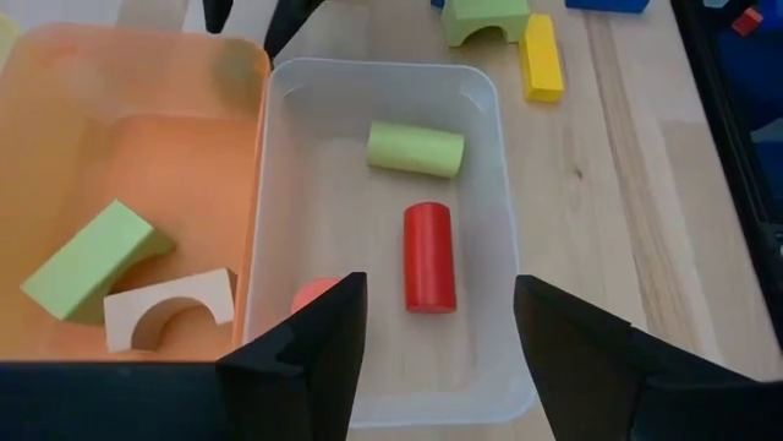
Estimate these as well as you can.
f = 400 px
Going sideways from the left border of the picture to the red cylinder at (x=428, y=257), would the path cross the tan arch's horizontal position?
yes

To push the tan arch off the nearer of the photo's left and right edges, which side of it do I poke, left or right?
right

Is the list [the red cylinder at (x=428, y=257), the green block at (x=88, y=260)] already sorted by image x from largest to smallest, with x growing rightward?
yes

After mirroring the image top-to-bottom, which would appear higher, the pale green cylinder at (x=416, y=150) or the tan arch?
the tan arch

